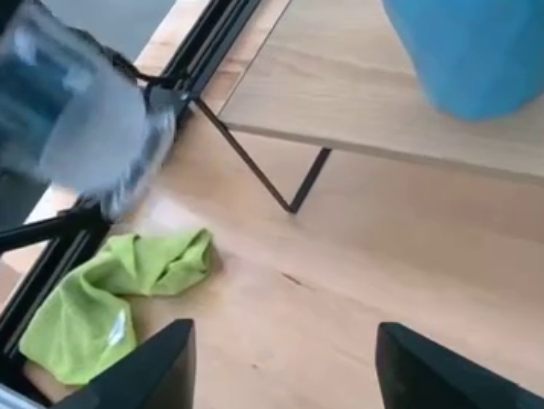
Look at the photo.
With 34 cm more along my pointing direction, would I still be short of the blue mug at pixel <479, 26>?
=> No.
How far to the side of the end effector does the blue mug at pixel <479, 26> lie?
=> Right 9.5 cm.
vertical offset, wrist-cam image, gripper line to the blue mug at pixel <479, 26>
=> Up 7.3 cm.
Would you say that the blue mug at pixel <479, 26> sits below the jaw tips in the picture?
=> No.
